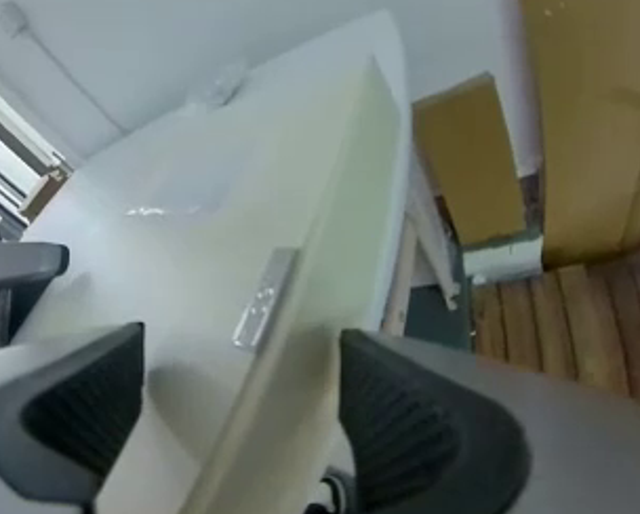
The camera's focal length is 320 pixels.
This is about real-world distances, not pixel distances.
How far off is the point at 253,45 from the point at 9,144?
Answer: Around 190.9 centimetres
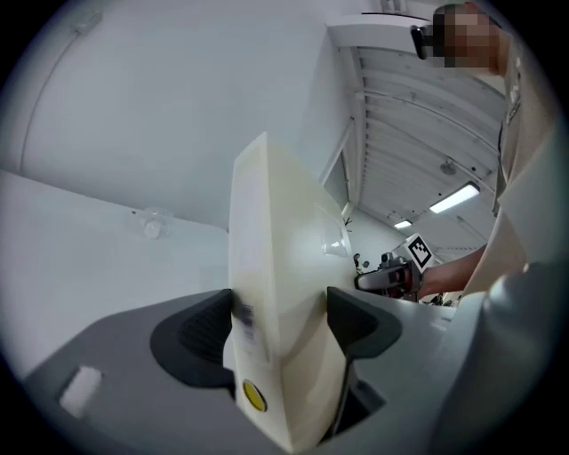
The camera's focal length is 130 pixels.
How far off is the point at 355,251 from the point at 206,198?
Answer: Around 529.5 centimetres
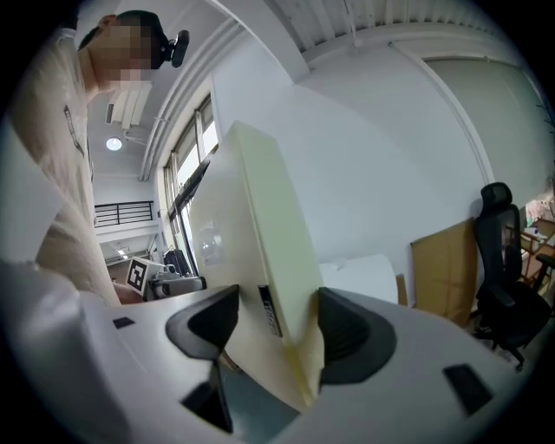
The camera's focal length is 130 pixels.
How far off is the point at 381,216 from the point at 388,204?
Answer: Around 9.6 centimetres
